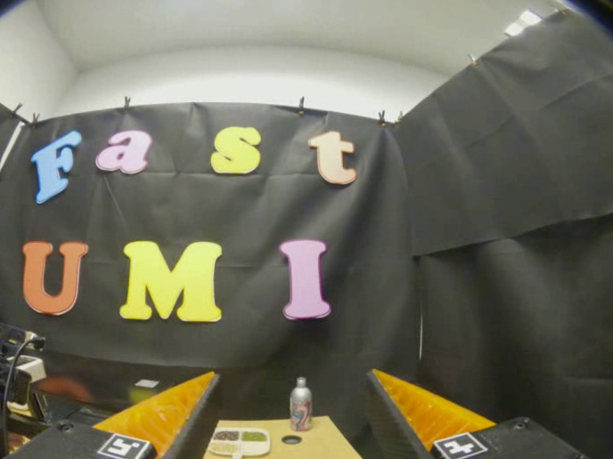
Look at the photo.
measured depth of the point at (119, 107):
0.964 m
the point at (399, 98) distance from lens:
1.678 m
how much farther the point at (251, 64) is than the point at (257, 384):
0.796 m
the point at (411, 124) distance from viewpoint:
1.101 m
